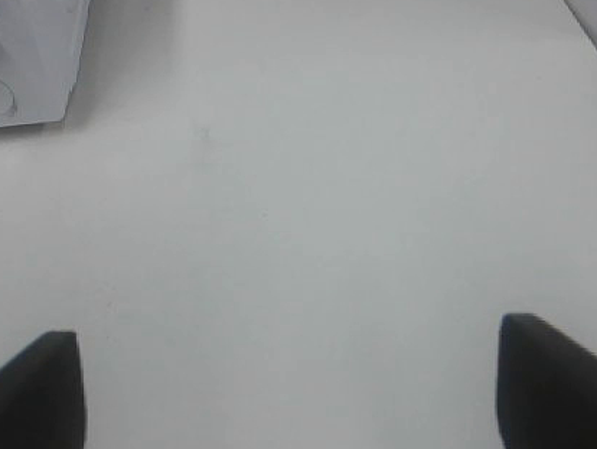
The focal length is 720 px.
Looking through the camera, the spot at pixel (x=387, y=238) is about 451 millimetres away.
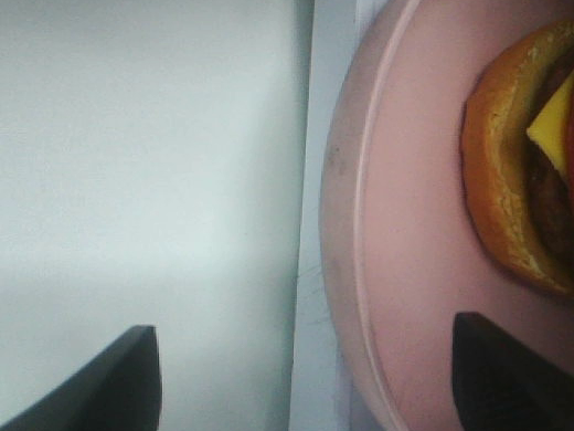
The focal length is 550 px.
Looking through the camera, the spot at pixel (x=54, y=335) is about 199 millimetres away.
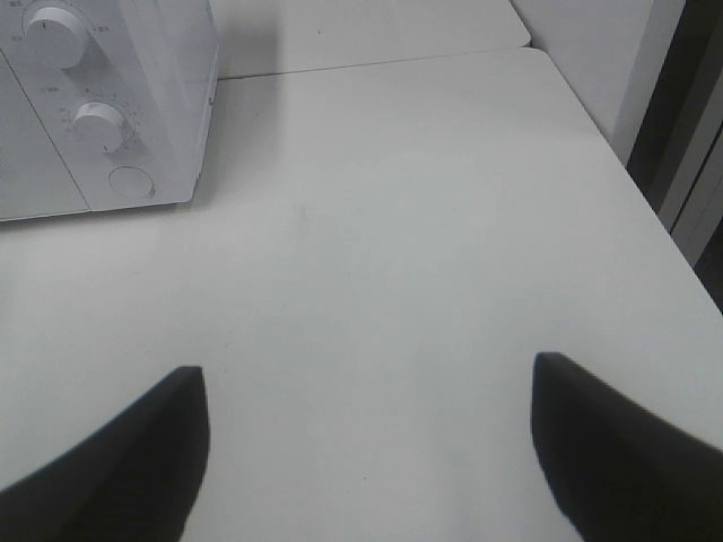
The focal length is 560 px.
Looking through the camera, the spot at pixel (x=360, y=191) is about 539 millimetres away.
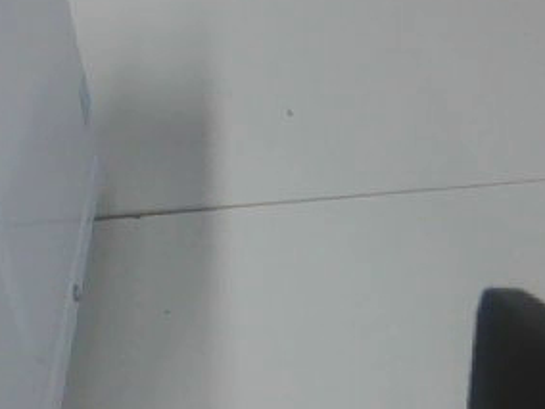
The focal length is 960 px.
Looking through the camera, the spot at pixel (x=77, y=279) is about 532 millimetres away.
